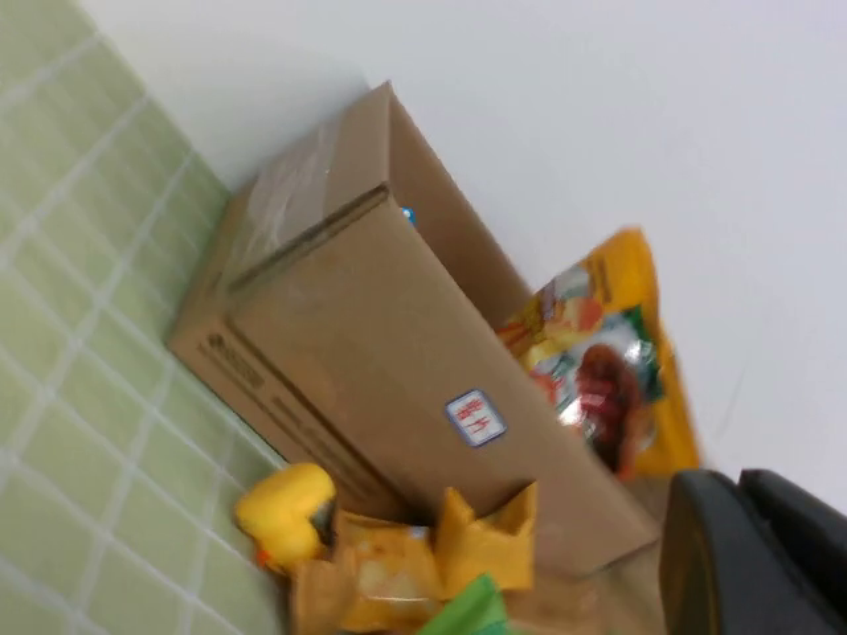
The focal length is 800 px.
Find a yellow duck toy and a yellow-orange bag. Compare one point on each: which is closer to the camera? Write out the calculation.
Yellow duck toy: at (278, 509), depth ≈ 40.5 cm
Yellow-orange bag: at (589, 340), depth ≈ 54.0 cm
Comparison: 40.5 < 54.0
Closer to the camera: yellow duck toy
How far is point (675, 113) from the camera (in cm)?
61.2
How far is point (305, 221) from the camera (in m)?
0.429
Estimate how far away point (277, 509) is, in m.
0.405
